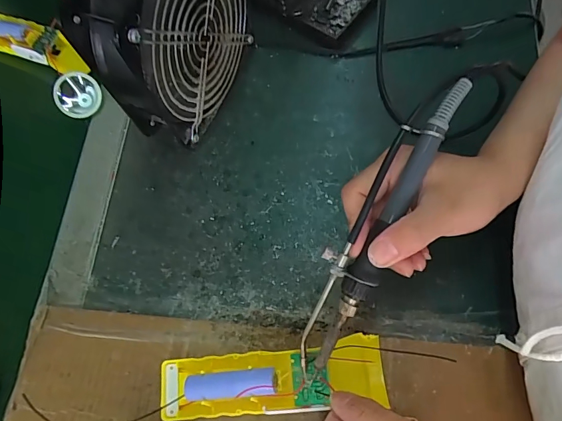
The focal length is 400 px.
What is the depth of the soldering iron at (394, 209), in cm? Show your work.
Edge pixels: (470, 82), (304, 375)
Actual span across the view ≈ 21.2 cm
Span in the image = √((470 − 304)² + (375 − 82)²) = 337 px
Distance from the camera = focal length × actual span / span in the image = 400 × 21.2 / 337 = 25.2 cm
